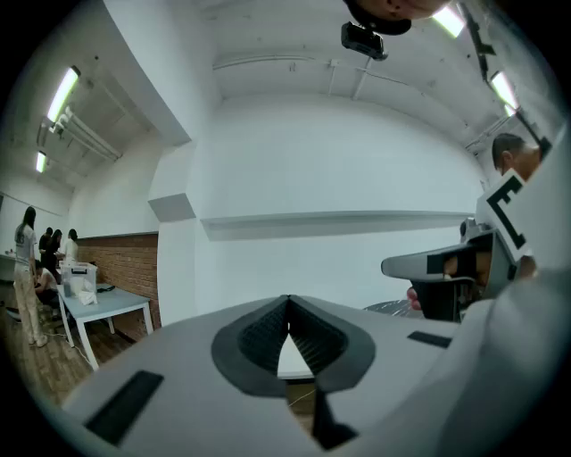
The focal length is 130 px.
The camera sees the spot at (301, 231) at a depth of 1018 mm.
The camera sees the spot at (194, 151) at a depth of 799 mm.
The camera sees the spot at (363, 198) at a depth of 898 mm.
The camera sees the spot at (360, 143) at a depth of 988 mm.
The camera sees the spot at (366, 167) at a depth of 944 mm.
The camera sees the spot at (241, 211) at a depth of 876 mm.
